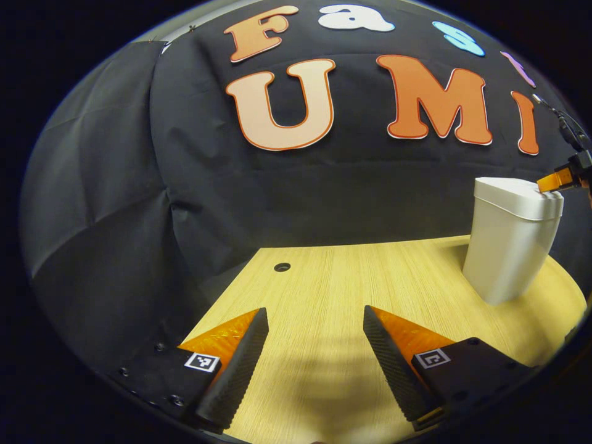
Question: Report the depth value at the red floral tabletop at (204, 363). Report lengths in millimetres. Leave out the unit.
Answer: no red floral tabletop visible

Question: Distance of the spot at (330, 230) relative to the spot at (180, 173)? Report lengths in millimetres. Leave out the unit.
Answer: 508

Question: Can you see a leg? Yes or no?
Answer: no

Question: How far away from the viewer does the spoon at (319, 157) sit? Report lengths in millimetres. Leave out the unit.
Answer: not in this picture

Question: Where in the image can you see the tabletop?
Answer: (348, 283)

